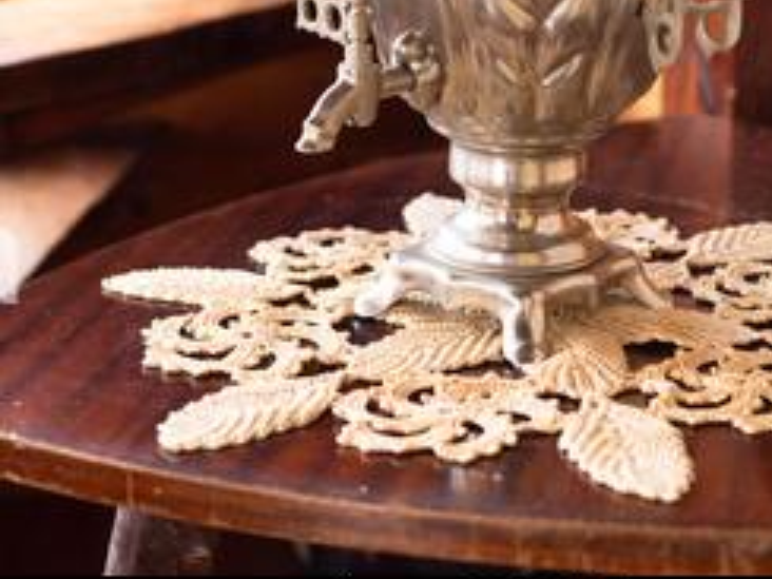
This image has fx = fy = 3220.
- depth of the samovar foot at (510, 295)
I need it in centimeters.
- 194.7 cm
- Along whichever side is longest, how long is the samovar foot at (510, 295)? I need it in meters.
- 0.188 m
